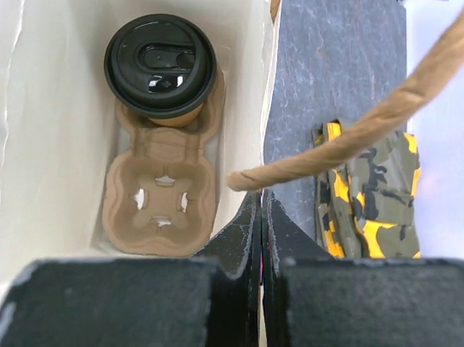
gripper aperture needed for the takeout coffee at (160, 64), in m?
0.086 meters
